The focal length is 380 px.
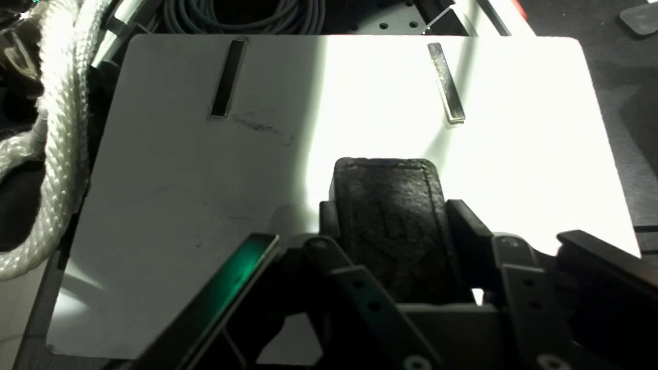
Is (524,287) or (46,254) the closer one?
(524,287)

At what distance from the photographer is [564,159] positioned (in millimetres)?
212

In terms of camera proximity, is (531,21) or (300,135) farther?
(531,21)

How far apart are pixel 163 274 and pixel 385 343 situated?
6.11 inches

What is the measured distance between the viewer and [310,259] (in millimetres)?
115

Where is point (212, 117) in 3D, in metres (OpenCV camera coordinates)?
(-0.071, -0.041, 0.230)

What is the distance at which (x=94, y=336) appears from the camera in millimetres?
184

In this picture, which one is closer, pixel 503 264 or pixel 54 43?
pixel 503 264

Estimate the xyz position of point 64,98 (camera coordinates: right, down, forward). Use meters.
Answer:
(-0.163, -0.053, 0.232)

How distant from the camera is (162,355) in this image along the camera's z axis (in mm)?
78

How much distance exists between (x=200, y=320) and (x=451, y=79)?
8.16 inches

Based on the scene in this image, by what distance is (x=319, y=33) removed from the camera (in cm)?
29.1

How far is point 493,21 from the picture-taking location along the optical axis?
0.873 feet

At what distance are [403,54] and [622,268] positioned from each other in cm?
17.9

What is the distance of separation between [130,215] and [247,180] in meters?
0.066

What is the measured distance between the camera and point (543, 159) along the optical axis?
0.213m

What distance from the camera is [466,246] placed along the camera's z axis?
145 millimetres

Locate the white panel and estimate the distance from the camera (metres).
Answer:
[169,164], 0.219 metres

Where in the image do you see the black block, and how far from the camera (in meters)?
(388,187), 0.166 meters
